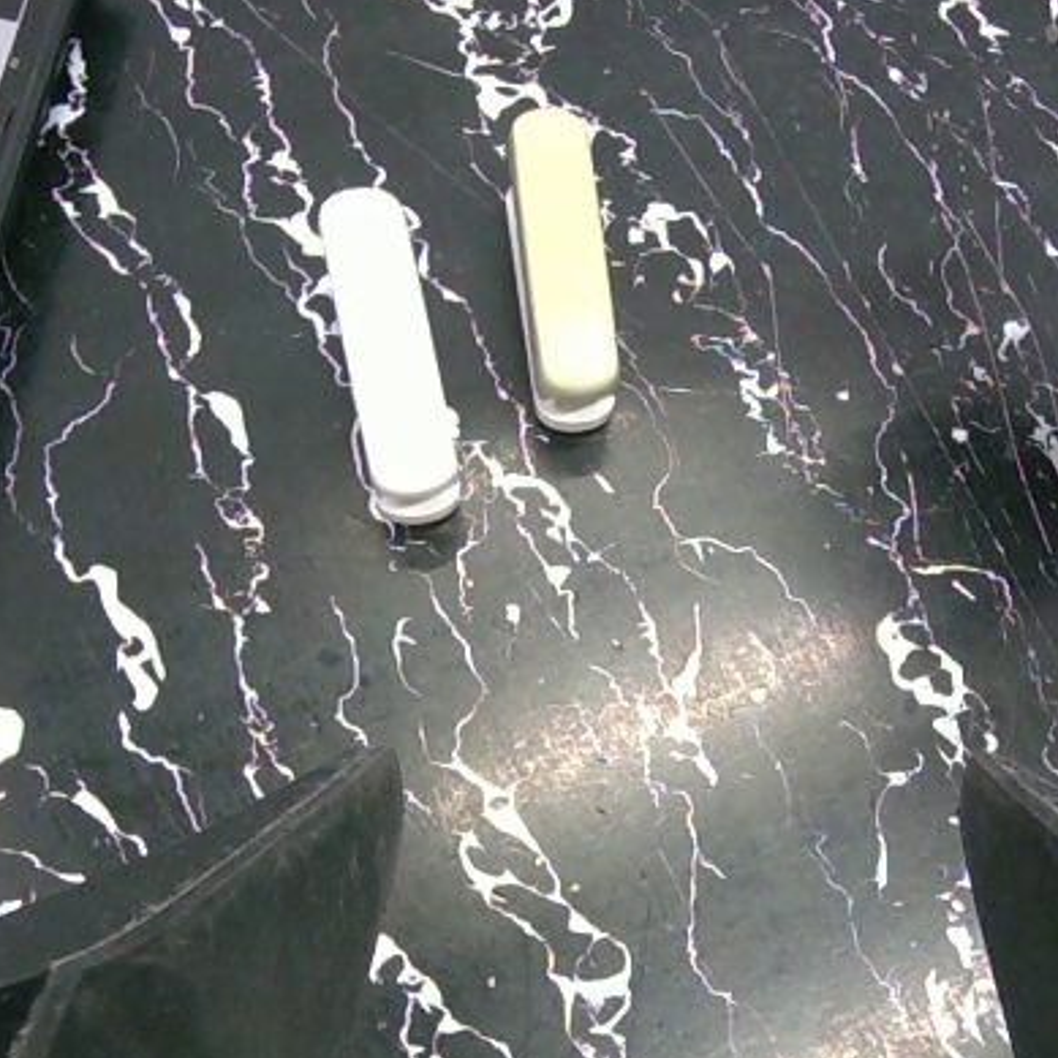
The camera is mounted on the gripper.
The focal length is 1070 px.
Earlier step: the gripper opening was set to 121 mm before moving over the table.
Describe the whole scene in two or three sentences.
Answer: A glossy black surface with branching white veins fills the view, and a patch of light reflects off it. Two elongated objects with rounded ends rest side by side in the upper half, the left one white and the right one pale yellow. Dark gripper fingers reach in from the lower left and lower right.
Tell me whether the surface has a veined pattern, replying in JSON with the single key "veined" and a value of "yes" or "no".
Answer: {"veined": "yes"}
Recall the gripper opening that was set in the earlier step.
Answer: 121 mm
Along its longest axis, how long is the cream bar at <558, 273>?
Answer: About 11.2 centimeters.
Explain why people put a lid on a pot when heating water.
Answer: A lid traps heat and steam, so the water boils faster.
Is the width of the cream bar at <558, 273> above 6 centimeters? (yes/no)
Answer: no
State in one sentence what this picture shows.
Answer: Two slim, rounded objects, one white and one pale yellow, lie on a black surface with white marble-like veins, with dark gripper fingers at the bottom edges.
